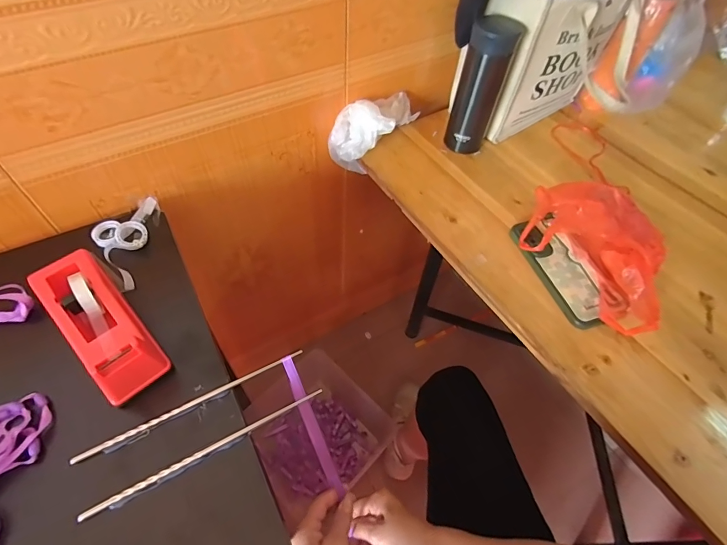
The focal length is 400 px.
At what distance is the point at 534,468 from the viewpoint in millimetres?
1133

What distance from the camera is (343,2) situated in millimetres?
512

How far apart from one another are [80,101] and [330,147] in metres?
0.349

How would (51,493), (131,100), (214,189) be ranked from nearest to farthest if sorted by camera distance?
(51,493)
(131,100)
(214,189)

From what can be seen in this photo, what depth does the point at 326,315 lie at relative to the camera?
1.207 meters

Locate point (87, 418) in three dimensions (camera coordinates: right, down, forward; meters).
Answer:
(-0.272, 0.143, 0.390)

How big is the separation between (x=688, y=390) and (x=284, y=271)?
0.721 meters

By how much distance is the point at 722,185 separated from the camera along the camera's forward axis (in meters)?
0.648

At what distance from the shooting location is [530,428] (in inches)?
45.03

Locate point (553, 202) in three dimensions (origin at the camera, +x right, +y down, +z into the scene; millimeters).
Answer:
(261, -99, 553)

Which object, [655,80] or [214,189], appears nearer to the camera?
[214,189]

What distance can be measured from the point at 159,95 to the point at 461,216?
1.408 ft

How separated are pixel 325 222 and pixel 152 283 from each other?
429 millimetres

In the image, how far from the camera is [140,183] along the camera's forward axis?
54.4 cm

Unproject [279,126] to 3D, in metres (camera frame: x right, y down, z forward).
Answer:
(-0.130, -0.226, 0.598)

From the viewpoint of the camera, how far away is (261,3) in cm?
45.6

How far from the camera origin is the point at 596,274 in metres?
0.515

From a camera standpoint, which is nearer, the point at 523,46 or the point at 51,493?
the point at 51,493

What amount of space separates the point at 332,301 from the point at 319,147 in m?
0.577

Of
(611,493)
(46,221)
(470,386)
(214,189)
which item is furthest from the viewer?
(611,493)

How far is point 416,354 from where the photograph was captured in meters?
1.292

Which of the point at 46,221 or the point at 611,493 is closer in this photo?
the point at 46,221
